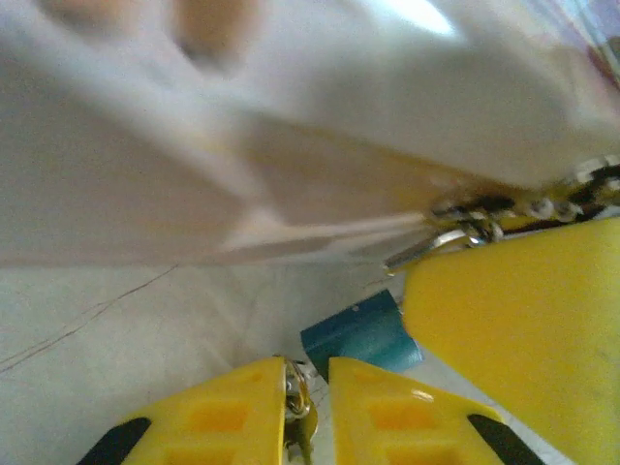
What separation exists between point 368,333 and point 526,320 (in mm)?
40

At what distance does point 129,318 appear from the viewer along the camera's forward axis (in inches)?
3.43

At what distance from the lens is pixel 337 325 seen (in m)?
0.09

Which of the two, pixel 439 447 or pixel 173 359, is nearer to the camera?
pixel 439 447

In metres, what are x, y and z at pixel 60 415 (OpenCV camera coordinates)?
(-0.048, 0.036, 0.075)

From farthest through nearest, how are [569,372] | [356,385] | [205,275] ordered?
[205,275] > [356,385] > [569,372]

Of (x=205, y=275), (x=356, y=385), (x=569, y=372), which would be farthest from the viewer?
(x=205, y=275)

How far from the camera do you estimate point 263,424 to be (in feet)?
0.20

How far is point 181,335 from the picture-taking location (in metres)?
0.09

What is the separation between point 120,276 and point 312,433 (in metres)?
0.06

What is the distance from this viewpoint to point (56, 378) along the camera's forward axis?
0.08 metres

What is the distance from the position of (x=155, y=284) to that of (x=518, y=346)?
7.7cm

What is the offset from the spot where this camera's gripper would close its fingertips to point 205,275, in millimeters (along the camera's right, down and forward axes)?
(-27, -24, 8)

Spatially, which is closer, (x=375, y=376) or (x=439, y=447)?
(x=439, y=447)

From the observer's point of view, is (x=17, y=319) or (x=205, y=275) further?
(x=205, y=275)

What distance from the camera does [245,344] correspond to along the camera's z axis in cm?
10.2

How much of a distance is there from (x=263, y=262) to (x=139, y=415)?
0.05 meters

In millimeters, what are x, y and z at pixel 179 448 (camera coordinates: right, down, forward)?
(-19, 33, 58)

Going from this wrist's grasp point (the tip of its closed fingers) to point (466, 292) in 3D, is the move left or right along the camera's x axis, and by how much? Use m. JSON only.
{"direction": "right", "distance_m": 0.026}

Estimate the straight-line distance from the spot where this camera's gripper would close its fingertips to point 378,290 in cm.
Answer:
5.3

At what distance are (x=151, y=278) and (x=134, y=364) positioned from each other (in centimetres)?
2.0

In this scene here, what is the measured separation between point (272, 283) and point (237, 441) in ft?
0.19

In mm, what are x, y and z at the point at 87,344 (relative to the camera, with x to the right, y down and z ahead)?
(-46, 24, 81)

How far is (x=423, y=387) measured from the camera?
0.07 meters

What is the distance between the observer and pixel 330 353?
0.09 m

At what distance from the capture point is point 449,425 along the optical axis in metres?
0.06

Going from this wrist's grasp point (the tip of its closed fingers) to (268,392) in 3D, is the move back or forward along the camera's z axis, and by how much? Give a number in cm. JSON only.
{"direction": "back", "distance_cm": 2.1}
